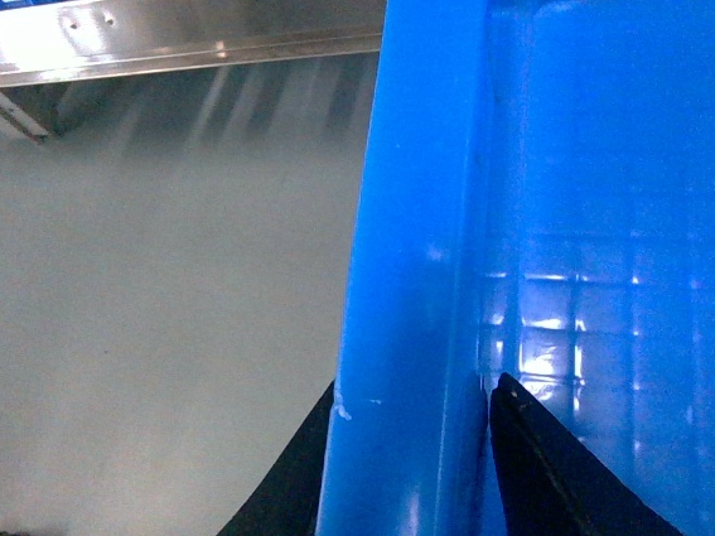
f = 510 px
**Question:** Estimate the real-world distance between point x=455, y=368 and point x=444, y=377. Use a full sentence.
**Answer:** Point x=455, y=368 and point x=444, y=377 sit about 0.2 centimetres from each other.

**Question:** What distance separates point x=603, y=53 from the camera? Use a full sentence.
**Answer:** The scene depth at point x=603, y=53 is 23.6 centimetres.

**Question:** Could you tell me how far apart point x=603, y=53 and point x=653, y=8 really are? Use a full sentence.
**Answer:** The segment joining point x=603, y=53 and point x=653, y=8 has a length of 3.3 centimetres.

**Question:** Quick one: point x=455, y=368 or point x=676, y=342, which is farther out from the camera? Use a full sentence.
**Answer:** Of point x=676, y=342 and point x=455, y=368, the one with the larger depth is point x=676, y=342.

